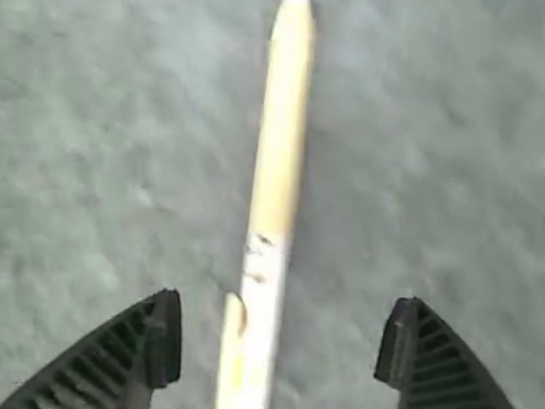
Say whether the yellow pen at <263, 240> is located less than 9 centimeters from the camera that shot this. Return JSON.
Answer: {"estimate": false}
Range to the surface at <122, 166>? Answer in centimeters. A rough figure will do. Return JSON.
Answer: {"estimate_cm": 17}
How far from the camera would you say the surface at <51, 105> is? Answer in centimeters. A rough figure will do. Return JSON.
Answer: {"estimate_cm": 17}
